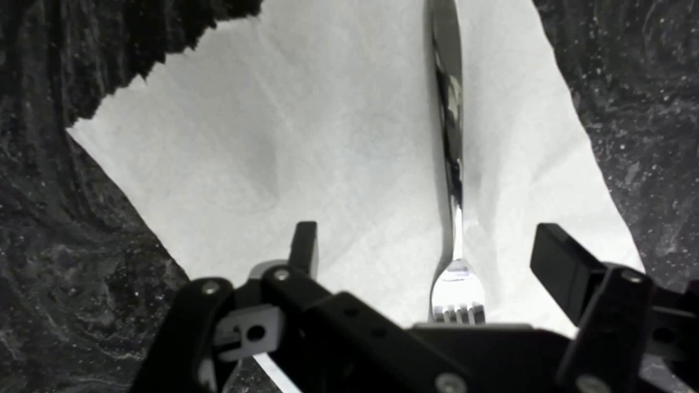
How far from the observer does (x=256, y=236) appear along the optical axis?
19.1 cm

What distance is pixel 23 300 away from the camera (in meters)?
0.197

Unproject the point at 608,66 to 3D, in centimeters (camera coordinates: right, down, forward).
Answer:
(11.1, -5.7, 17.4)

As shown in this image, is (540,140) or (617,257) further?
(617,257)

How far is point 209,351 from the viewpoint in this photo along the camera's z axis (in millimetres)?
87

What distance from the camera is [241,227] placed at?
7.47 inches

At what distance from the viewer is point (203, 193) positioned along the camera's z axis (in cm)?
18.4

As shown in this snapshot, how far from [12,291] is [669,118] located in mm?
320

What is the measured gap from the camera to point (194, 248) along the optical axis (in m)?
0.192

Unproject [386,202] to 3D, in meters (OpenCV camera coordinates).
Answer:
(0.016, 0.002, 0.188)

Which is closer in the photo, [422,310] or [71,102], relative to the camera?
[71,102]

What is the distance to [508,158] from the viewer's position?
0.184 meters

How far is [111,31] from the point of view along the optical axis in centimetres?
16.2

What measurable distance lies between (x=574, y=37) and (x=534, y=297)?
124mm

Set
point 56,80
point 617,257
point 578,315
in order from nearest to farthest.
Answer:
point 578,315
point 56,80
point 617,257

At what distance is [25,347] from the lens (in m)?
0.205

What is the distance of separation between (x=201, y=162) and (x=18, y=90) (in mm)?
78

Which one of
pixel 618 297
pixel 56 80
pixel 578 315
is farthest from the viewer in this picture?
pixel 56 80

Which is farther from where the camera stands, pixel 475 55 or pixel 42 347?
pixel 42 347

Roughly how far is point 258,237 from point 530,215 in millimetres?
131

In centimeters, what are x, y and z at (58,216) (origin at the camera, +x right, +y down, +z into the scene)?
(-13.5, 0.9, 18.5)

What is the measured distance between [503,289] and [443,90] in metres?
0.105

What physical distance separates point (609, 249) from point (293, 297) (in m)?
0.173
